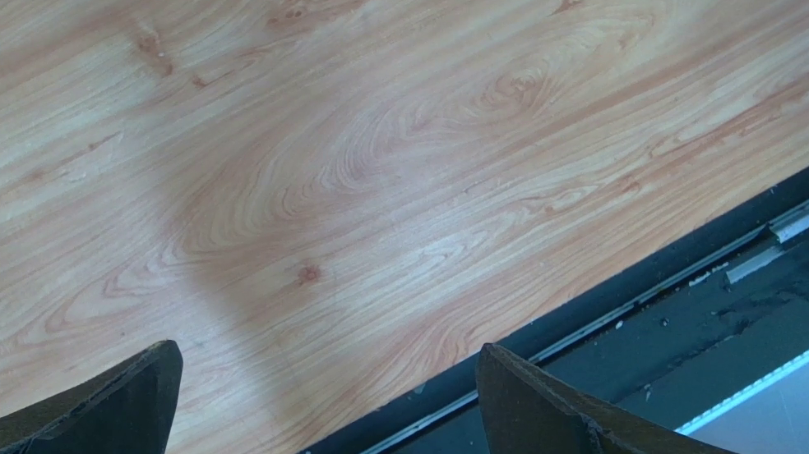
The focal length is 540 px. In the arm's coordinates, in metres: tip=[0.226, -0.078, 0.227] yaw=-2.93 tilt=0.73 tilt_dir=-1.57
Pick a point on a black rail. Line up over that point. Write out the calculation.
Black rail: at (656, 292)
Where the gripper would land: (269, 264)
Gap right in the image: about 0.316 m
Gap up in the image: about -0.027 m
Image right, in the arm's axes = (cos(yaw), sin(yaw)) = (cos(-2.93), sin(-2.93)) = (-0.978, -0.210)
Image up, in the arm's axes = (-sin(yaw), cos(yaw)) = (0.210, -0.978)
Move = gap right * image right + gap up * image up = 0.316 * (-0.978, -0.210) + (-0.027) * (0.210, -0.978) = (-0.315, -0.040) m
Goal = tip + move = (0.226, -0.078) + (-0.315, -0.040) = (-0.089, -0.118) m
Length of the move = sqrt((-0.315)^2 + (-0.040)^2) = 0.318 m
Lined up to begin with (within 0.02 m)? 0.318 >= 0.02, so no
